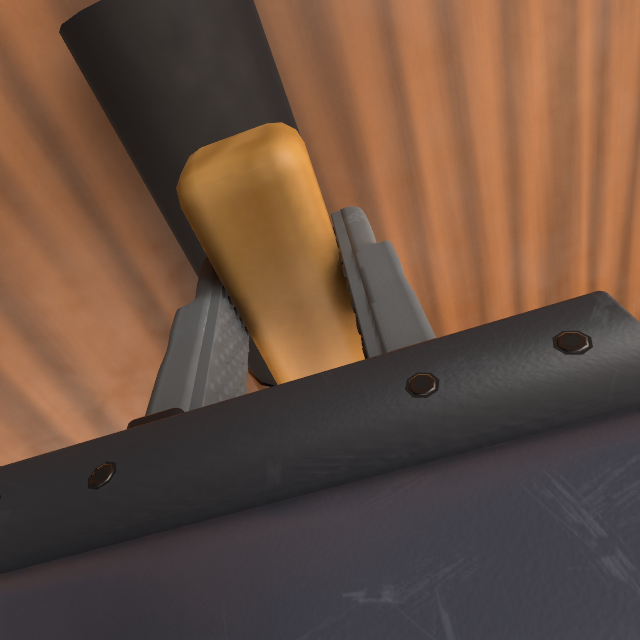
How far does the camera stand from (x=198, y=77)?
15.2 cm

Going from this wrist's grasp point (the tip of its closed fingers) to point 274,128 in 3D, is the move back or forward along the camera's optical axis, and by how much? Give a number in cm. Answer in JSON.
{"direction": "back", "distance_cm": 4.1}

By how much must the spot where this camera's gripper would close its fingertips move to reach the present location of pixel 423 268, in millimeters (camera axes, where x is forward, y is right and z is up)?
(157, 84, 13)

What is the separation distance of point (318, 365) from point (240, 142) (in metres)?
0.070

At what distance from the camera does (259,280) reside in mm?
121

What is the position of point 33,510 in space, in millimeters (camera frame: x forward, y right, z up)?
(67, -43, -29)

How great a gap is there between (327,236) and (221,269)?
3.0 centimetres

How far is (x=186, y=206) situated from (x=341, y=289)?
4.8cm

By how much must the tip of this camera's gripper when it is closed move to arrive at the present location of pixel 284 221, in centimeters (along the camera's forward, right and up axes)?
(-4.2, 0.2, 0.2)

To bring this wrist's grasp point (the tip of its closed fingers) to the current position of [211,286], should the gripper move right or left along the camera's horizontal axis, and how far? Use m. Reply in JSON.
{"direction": "left", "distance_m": 0.022}

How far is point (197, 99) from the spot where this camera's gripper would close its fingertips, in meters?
0.063

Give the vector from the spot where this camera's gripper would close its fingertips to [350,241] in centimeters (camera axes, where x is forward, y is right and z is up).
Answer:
(-2.8, 1.9, 0.0)

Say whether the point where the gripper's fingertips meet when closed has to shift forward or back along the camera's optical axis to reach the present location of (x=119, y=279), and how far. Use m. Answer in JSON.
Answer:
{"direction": "forward", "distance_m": 0.086}

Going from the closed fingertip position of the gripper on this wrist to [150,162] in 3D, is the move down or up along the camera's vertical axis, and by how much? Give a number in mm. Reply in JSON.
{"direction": "up", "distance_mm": 38}

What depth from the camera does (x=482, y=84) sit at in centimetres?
26.8

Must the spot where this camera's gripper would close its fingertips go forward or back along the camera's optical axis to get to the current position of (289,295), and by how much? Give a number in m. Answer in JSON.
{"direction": "back", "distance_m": 0.029}

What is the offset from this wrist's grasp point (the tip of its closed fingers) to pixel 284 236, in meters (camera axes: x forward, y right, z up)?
(-0.040, 0.001, -0.001)

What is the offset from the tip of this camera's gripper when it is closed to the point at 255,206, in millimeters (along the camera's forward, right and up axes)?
(-45, -5, 5)

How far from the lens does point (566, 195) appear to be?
33.0 centimetres

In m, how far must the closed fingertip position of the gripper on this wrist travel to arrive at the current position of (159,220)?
0.114
